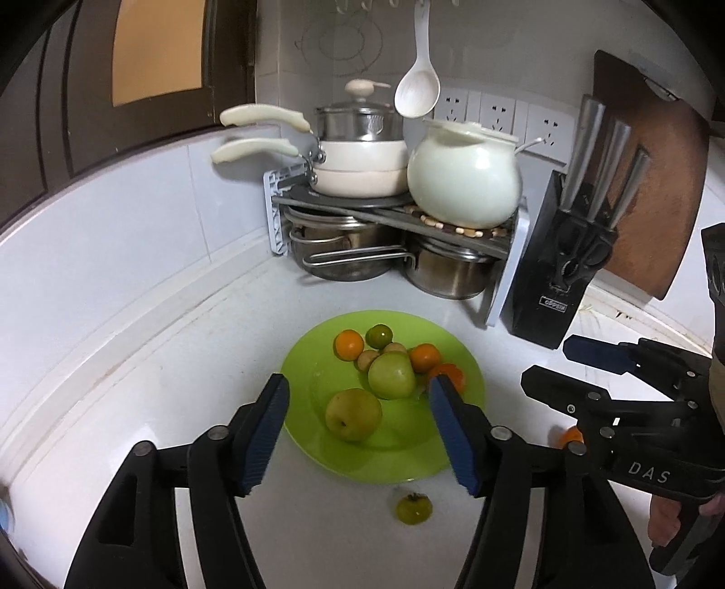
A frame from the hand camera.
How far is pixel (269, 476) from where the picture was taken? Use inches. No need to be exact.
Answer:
Close to 8 inches.
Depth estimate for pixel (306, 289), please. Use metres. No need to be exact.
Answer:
I'd estimate 0.44 metres.
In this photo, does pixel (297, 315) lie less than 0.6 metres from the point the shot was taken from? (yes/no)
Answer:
yes
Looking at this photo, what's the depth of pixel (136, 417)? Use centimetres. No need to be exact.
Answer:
Roughly 23 centimetres from the viewpoint.
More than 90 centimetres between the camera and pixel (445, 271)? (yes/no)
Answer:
no
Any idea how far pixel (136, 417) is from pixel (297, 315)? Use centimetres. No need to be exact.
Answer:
That's roughly 26 centimetres.
